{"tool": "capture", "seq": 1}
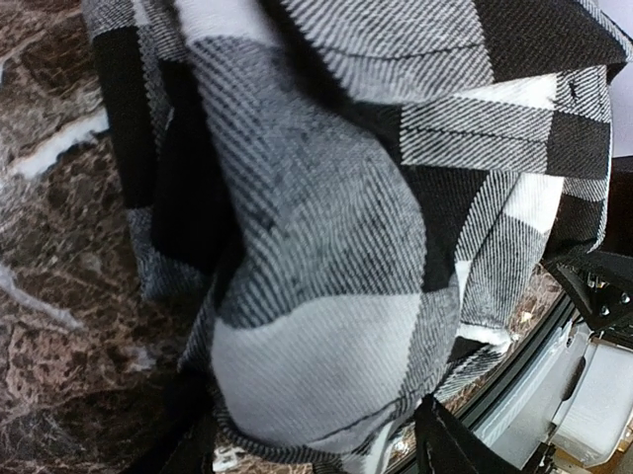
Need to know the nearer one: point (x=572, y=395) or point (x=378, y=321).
Point (x=378, y=321)
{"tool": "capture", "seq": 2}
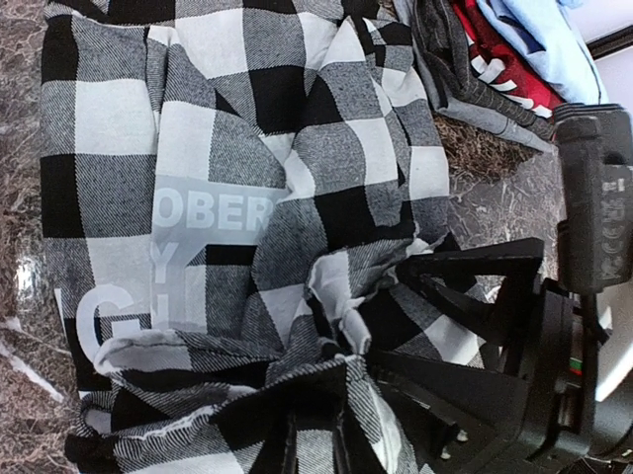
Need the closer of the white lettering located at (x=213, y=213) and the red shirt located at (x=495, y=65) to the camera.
The white lettering
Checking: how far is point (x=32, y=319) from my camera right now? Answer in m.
0.115 meters
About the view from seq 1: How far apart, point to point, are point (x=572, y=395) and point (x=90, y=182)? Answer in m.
0.880 meters
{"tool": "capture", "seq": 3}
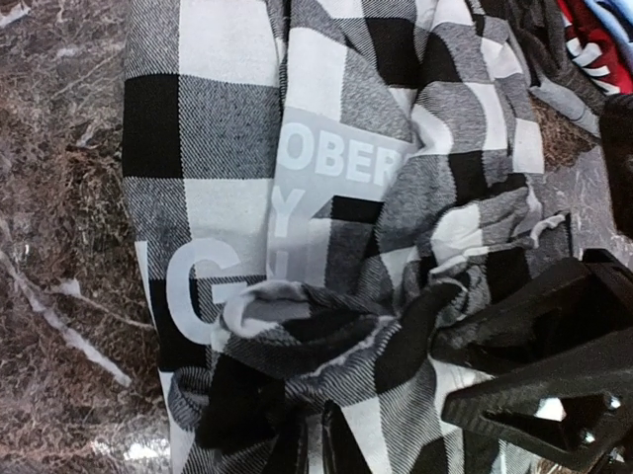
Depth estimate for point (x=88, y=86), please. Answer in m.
0.102 meters
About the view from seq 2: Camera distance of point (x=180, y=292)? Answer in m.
0.133 meters
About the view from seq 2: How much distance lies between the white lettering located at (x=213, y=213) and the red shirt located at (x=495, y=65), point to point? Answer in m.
0.198 meters
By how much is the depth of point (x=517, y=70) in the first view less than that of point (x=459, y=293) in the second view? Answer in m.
0.127 meters
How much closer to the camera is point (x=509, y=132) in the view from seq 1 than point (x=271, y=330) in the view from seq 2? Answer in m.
0.073 meters
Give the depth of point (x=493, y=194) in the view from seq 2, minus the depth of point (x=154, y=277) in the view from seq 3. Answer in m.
0.170 meters
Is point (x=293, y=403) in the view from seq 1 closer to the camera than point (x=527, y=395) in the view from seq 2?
Yep
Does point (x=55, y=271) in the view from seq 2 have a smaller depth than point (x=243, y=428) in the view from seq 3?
Nope
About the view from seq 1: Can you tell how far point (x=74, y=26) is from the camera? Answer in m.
0.055 meters
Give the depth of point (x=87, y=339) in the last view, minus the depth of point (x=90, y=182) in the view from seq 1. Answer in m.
0.035 meters
